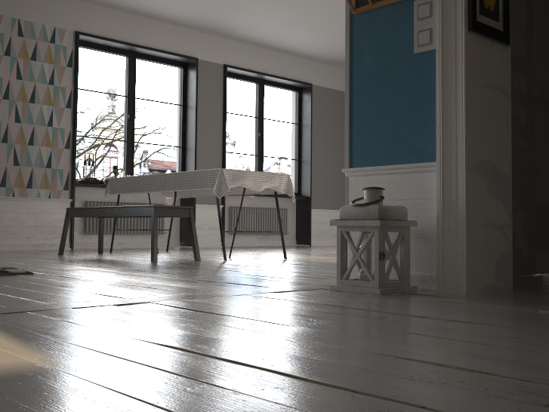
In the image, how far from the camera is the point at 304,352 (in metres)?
1.55

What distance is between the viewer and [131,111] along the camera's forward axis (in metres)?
8.78

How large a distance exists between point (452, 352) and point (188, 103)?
318 inches

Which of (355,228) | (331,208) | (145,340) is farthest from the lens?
(331,208)

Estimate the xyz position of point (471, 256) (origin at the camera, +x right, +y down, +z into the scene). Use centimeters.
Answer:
(87, 22, 298)

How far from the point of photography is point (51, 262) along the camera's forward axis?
16.6ft

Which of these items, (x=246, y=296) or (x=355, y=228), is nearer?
(x=246, y=296)

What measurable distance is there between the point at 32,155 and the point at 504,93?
5.84 meters

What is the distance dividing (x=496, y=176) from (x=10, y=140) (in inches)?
231

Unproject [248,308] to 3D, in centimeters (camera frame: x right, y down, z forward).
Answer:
(-9, 36, 238)

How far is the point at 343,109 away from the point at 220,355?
1017cm

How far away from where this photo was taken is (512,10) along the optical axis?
13.8ft

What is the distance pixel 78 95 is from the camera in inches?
1630

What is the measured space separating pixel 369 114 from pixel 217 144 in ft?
20.4

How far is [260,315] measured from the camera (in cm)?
219

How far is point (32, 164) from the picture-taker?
24.9 feet

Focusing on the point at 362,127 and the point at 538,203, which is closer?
the point at 362,127

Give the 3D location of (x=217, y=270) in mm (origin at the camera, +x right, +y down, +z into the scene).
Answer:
(-378, 424, 4404)

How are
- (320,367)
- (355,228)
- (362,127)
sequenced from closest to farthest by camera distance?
(320,367) < (355,228) < (362,127)

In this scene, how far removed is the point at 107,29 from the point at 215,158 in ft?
7.52

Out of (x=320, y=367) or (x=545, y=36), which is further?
(x=545, y=36)

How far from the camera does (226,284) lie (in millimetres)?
3326

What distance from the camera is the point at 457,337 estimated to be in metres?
1.78
